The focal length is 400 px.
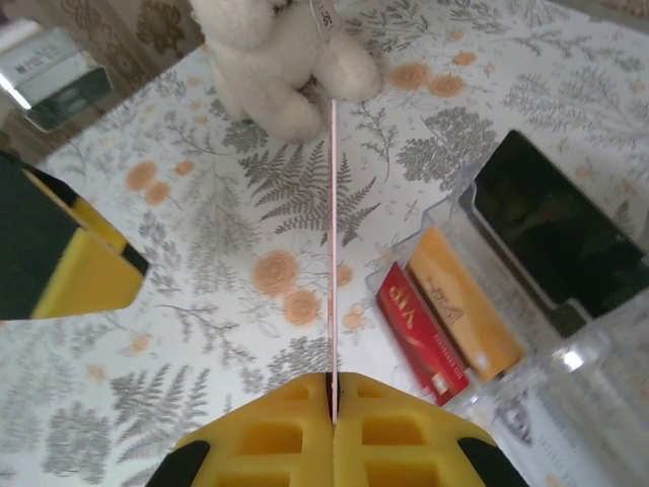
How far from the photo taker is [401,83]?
0.395 metres

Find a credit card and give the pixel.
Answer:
(334,233)

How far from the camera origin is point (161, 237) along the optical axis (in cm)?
38.5

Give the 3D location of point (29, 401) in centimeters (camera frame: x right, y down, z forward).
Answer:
(-25.7, 13.6, 33.8)

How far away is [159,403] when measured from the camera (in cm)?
30.6

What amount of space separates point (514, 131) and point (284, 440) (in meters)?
0.185

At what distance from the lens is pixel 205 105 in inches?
18.26

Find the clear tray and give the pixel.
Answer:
(593, 355)

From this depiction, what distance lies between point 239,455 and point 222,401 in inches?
10.07

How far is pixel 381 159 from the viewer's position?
0.357 metres

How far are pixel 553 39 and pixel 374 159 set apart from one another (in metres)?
0.207

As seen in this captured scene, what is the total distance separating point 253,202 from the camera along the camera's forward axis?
374 mm

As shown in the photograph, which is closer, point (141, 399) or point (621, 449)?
point (621, 449)

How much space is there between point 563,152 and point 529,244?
0.555 ft

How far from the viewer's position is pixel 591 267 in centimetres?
16.7

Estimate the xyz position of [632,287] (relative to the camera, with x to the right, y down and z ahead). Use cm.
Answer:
(12.1, 1.8, 15.6)

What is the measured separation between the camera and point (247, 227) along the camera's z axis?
36.2 centimetres

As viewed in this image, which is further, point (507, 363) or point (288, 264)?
point (288, 264)
